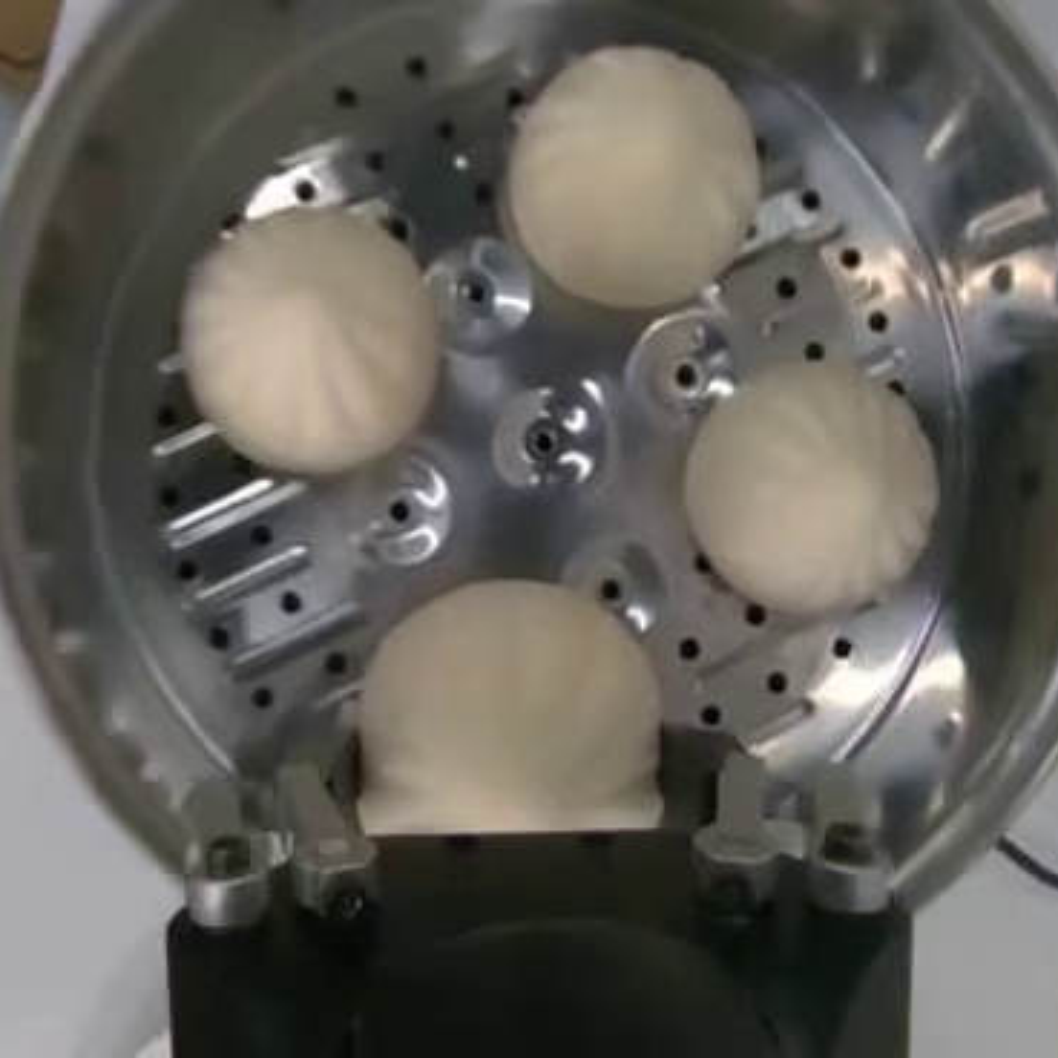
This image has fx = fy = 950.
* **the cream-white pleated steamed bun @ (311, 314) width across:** 7.0 centimetres.
